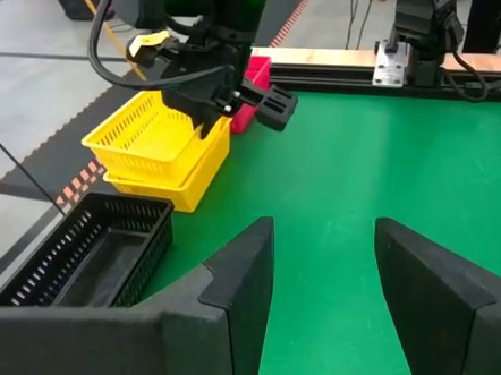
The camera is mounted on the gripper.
<question>Estimate the gripper-frame move that brings the fingertips to the black basket at column 90, row 267.</question>
<answer>Left by 23.4 centimeters; down by 18.0 centimeters; forward by 24.7 centimeters</answer>
<question>Along the direction of approach, how far does the yellow basket at column 135, row 137 lie ahead of the tips?</question>
<answer>38.4 centimeters</answer>
<question>how far sideways is the yellow basket at column 135, row 137 from the tool tip</question>
<answer>Left by 22.2 centimeters</answer>
